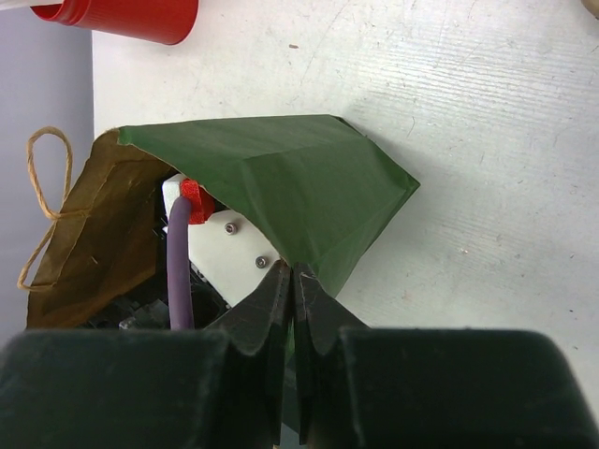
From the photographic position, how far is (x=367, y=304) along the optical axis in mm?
412

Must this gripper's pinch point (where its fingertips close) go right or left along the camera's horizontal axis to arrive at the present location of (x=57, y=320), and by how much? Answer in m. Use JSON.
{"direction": "left", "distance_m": 0.150}

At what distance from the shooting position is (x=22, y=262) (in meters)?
0.671

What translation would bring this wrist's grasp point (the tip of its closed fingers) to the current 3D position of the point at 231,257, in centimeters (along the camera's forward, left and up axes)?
(1.4, 2.6, 0.3)

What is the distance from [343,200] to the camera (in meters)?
0.212

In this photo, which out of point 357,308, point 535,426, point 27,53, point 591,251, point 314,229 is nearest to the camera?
point 535,426

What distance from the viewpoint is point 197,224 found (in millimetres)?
158

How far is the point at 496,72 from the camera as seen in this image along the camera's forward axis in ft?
0.977

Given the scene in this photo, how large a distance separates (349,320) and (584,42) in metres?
0.306

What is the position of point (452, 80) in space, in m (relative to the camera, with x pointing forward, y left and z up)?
(0.317, -0.134, 0.123)

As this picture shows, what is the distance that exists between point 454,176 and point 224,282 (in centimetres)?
25.3

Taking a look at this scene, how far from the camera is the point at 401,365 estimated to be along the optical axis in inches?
1.23

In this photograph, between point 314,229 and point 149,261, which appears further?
point 149,261

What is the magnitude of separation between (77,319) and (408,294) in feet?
0.973

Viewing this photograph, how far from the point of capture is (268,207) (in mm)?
155

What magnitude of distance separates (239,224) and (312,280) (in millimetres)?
56

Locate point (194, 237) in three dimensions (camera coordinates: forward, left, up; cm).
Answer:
(16.8, 4.7, -0.6)

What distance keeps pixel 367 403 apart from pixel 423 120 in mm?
342

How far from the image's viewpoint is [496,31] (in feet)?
0.957

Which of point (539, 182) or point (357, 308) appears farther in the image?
point (357, 308)

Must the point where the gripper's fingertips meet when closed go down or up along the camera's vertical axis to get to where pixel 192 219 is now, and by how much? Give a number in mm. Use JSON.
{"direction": "up", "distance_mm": 20}

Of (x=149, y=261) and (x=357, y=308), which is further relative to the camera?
(x=357, y=308)

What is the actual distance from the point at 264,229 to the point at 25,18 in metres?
0.659

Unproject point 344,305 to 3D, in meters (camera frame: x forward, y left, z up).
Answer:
(0.429, -0.055, -0.096)

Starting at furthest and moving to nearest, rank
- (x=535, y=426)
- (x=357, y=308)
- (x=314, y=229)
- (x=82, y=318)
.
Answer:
(x=357, y=308) → (x=82, y=318) → (x=314, y=229) → (x=535, y=426)

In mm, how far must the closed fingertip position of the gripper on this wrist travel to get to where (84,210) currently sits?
121

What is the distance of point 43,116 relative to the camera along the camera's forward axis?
0.620 metres
